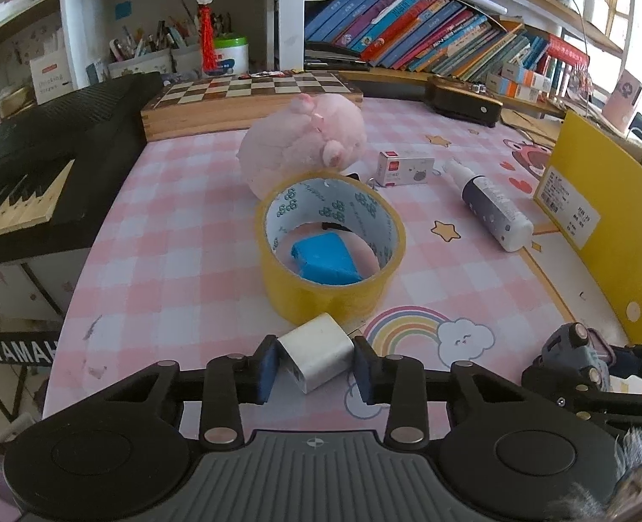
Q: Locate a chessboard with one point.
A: [249, 100]
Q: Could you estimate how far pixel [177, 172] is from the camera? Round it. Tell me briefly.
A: Pixel [177, 172] sits about 30 centimetres away.
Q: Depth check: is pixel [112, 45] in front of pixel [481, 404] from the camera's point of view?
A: Nope
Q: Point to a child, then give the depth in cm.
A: I don't see any child in this image.
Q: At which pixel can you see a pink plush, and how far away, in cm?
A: [304, 143], 18 centimetres
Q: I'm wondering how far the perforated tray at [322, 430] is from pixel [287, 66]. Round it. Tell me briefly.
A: I can't answer that: there isn't a perforated tray in the photo.
